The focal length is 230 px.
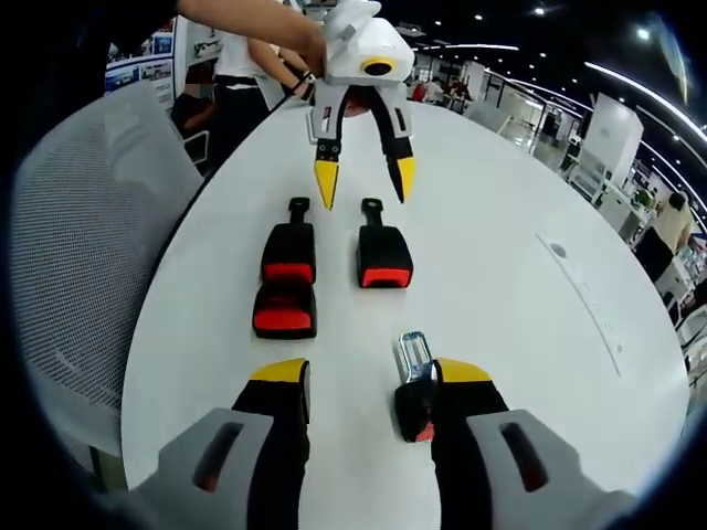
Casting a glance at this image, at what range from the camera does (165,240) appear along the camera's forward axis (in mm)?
250

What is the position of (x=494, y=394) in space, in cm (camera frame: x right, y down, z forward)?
(5.0, 5.0, 6.8)

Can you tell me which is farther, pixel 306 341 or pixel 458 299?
pixel 458 299

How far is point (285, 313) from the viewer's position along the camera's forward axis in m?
0.169

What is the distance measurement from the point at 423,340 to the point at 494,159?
0.693 metres

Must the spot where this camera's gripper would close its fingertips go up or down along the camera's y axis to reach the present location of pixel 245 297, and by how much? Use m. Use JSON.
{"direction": "up", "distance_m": 0.029}

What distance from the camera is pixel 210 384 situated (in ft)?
0.463

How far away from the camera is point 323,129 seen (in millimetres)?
197

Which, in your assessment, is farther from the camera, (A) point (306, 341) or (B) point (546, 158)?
(B) point (546, 158)

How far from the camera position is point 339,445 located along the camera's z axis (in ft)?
0.420

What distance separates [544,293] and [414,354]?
221 millimetres

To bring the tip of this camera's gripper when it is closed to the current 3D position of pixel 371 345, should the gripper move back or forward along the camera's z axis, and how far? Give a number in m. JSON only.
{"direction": "forward", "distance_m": 0.063}

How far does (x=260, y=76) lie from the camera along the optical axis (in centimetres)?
82.0

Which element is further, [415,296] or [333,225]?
[333,225]

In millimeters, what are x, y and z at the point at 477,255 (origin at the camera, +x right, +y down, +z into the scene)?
(154, -10, 285)

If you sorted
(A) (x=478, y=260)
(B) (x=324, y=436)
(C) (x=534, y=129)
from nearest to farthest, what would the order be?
1. (B) (x=324, y=436)
2. (A) (x=478, y=260)
3. (C) (x=534, y=129)

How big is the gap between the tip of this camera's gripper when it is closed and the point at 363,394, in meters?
0.050

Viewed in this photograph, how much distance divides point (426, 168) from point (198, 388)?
52.6cm

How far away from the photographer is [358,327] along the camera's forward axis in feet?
0.653

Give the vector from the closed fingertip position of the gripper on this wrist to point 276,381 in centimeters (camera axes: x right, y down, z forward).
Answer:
(-3.8, -1.5, -4.5)

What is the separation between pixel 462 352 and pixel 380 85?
0.872ft

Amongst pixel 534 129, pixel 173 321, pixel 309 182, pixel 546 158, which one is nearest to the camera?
pixel 173 321

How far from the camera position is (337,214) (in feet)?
1.019

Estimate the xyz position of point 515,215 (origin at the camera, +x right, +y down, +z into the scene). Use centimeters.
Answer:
(30.3, -9.4, 38.6)

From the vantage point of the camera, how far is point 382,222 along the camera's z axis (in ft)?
1.013

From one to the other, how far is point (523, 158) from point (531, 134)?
17.390ft

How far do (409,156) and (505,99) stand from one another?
644.1cm
